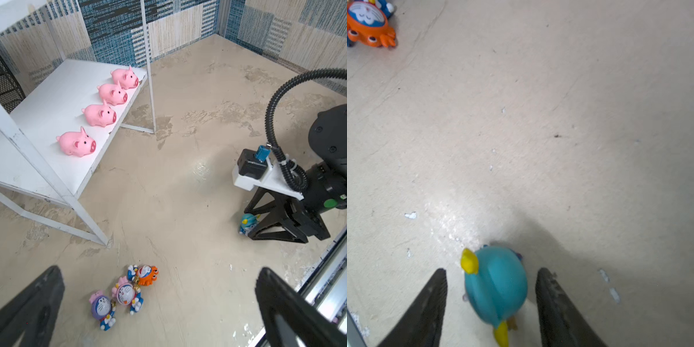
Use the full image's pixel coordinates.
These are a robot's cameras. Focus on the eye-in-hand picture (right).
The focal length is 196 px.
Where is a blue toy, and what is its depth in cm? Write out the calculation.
Position in the image: (495, 288)
Edges: (468, 300), (527, 290)
Apparent size = √((527 - 468)² + (300 - 290)²) = 60 px
True size ≈ 2.5 cm
Depth = focal length × true size / apparent size = 196 × 2.5 / 60 = 8.2 cm
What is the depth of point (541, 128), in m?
0.12
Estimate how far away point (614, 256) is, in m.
0.10
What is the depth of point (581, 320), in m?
0.06
